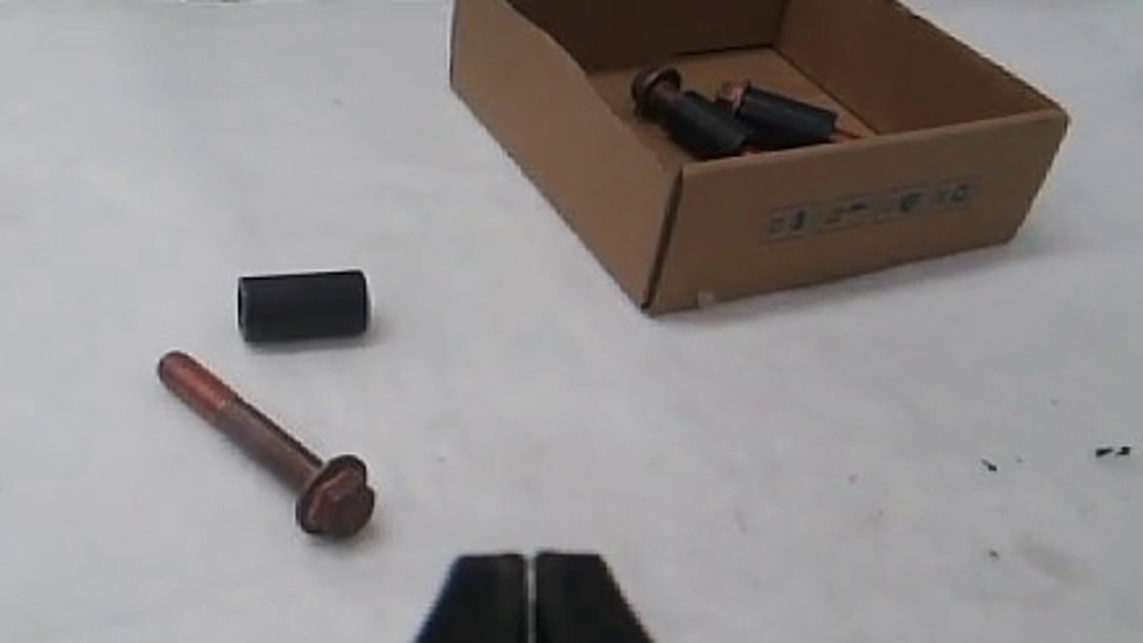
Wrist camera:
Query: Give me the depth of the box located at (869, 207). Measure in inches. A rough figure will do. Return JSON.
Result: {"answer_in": 15}
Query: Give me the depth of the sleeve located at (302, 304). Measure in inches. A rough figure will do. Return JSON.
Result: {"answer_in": 13}
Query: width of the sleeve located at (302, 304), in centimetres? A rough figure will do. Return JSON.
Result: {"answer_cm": 2}
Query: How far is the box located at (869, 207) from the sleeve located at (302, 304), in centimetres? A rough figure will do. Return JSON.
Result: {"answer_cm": 17}
